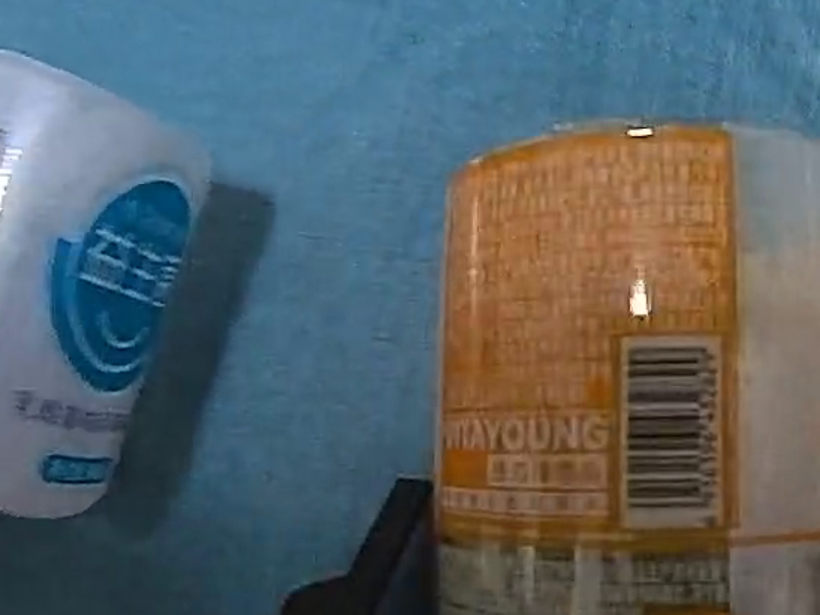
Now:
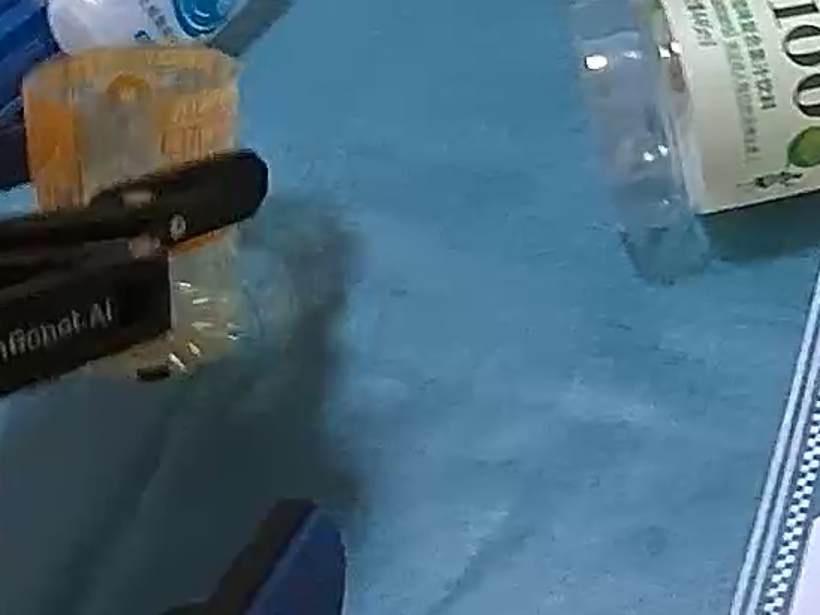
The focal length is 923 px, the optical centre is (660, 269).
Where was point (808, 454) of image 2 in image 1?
out of view
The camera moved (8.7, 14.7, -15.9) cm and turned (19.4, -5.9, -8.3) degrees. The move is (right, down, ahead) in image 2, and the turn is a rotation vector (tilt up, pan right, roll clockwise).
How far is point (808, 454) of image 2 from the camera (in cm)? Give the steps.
In image 1: out of view, so can't triangulate
Estimated depth ≈ 21.9 cm
